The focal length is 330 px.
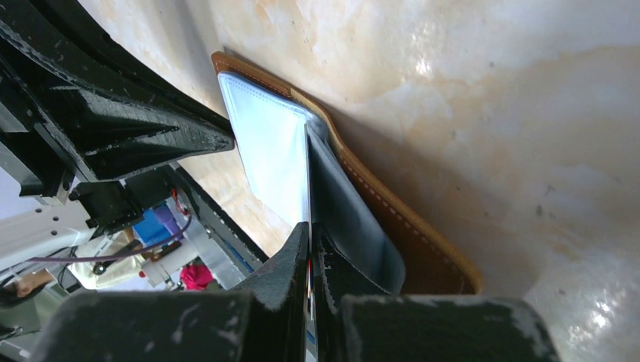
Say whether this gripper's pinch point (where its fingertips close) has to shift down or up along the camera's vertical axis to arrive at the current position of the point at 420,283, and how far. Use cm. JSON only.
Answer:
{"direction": "down", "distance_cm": 1.8}

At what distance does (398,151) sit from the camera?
0.109 meters

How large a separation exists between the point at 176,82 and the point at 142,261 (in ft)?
3.021

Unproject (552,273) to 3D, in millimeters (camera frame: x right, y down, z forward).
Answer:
(63, 25, 88)

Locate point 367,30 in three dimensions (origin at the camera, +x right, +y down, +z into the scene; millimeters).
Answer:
(13, -44, 93)

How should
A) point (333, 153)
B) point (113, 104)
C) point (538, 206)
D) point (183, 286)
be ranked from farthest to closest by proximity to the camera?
point (183, 286)
point (113, 104)
point (333, 153)
point (538, 206)

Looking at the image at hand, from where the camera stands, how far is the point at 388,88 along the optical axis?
0.323ft

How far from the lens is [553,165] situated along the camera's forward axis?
7.3cm

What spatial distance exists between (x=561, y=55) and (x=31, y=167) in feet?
0.677

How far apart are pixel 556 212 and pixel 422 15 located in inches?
2.27

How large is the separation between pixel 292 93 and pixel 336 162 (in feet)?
0.126

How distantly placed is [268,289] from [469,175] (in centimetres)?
6.3

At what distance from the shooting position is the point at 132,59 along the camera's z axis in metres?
0.168

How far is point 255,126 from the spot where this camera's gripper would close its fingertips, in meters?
0.060

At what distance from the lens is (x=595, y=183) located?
2.70 inches

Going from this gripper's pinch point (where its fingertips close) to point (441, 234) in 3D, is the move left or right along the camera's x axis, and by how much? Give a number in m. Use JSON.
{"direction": "right", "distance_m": 0.046}

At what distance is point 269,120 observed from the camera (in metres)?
0.154

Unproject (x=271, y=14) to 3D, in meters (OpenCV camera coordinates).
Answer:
(-0.019, -0.064, 0.122)

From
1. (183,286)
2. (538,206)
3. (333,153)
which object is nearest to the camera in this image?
(538,206)

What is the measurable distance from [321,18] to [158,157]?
0.139 metres

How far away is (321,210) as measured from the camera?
0.463 ft

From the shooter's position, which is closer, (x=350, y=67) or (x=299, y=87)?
(x=350, y=67)

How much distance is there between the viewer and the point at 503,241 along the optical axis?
0.095m

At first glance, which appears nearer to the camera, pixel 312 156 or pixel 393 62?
pixel 393 62

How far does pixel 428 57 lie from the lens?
8.3cm

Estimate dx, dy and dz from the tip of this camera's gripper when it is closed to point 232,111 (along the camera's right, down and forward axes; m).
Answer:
(-0.044, -0.059, 0.027)
